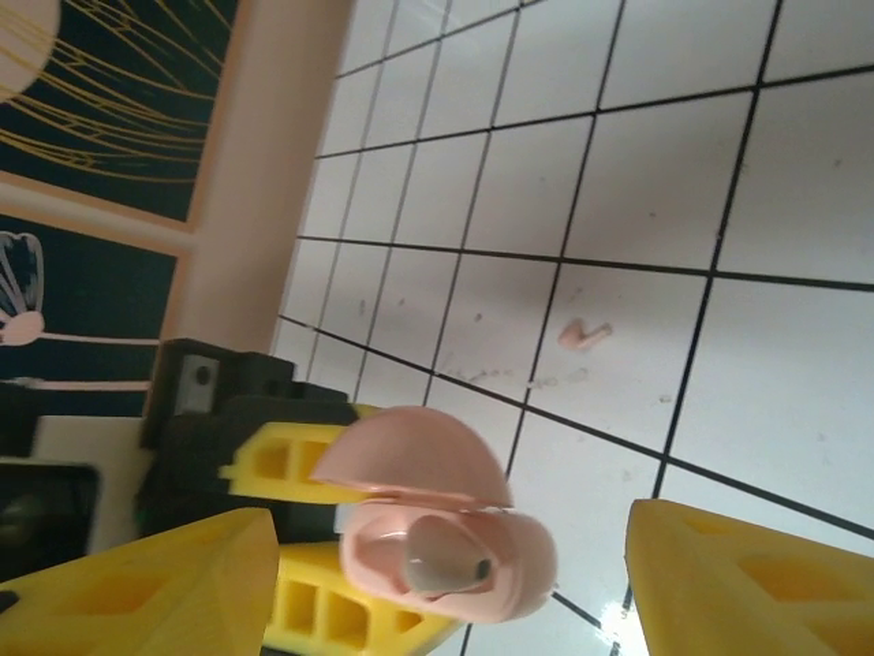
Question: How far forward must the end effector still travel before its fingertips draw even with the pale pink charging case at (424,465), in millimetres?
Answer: Approximately 12 millimetres.

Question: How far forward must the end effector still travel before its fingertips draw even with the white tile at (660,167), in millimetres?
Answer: Approximately 257 millimetres.

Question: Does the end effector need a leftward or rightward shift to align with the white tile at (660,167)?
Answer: I'd say right.

